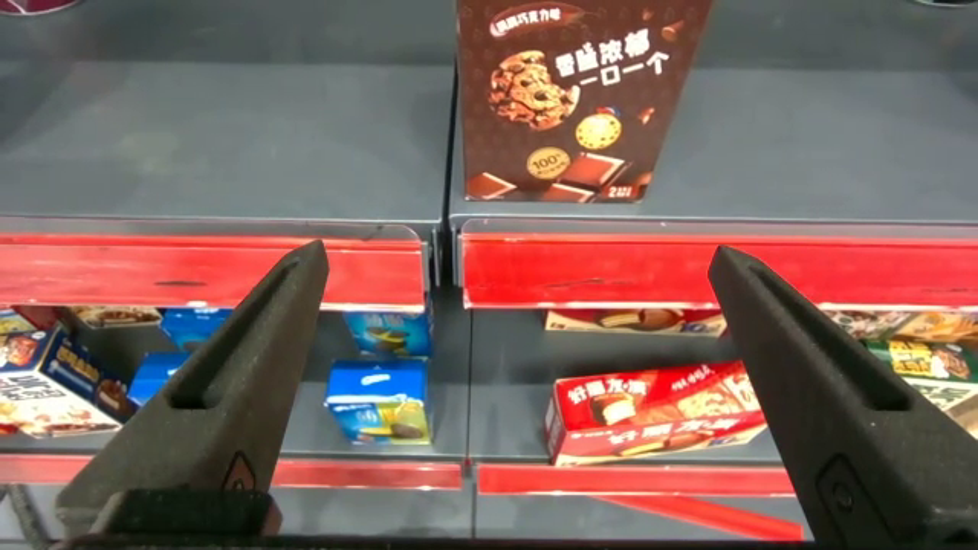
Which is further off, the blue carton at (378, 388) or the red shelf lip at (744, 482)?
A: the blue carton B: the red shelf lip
B: the red shelf lip
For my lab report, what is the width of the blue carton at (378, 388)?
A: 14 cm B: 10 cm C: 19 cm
B: 10 cm
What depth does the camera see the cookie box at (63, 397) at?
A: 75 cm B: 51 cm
B: 51 cm
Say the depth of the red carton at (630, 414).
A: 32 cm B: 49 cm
B: 49 cm
